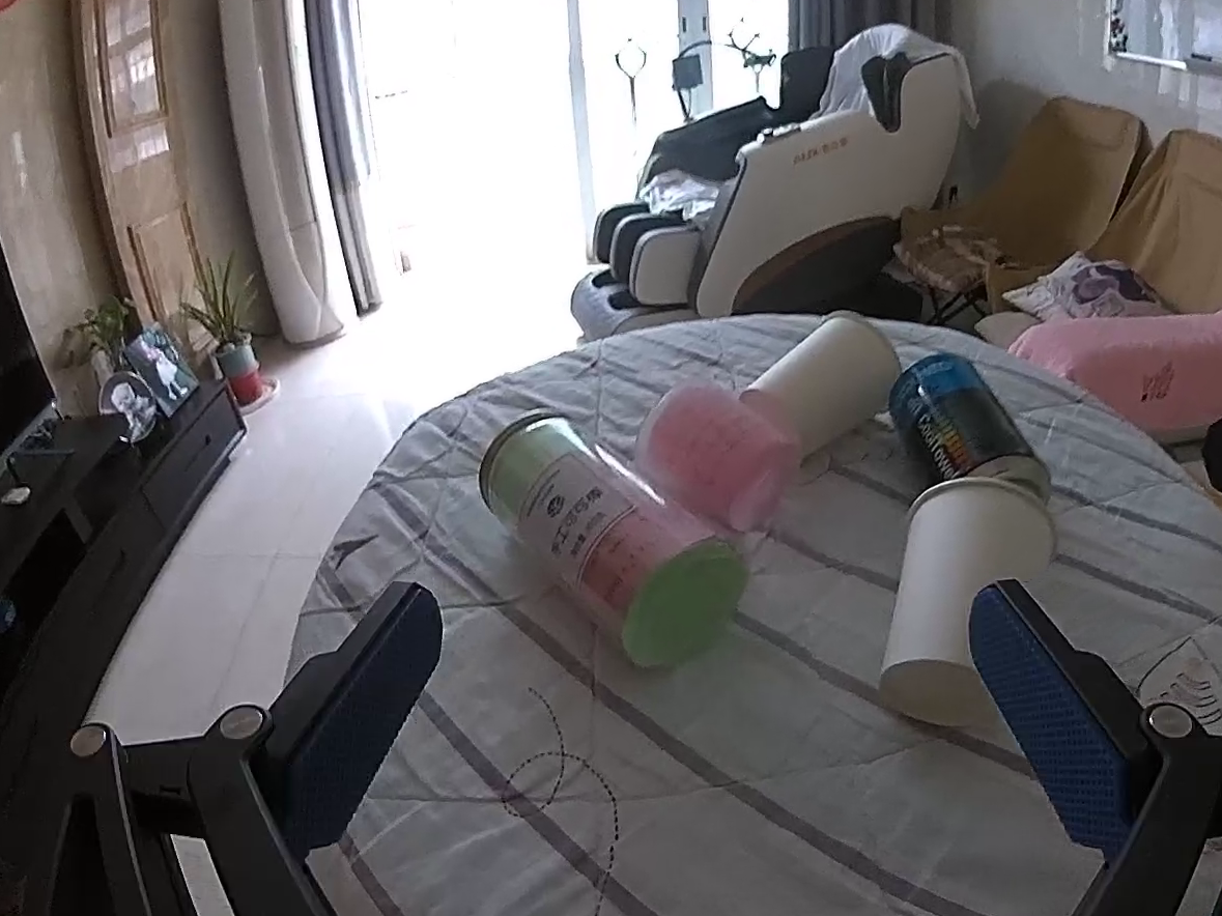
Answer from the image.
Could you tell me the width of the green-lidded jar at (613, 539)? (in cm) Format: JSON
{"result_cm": 5.7}
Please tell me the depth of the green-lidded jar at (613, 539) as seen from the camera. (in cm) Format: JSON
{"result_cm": 25.0}
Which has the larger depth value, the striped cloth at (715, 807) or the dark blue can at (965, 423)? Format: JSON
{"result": "dark blue can"}
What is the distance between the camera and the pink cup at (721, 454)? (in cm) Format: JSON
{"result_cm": 32.1}
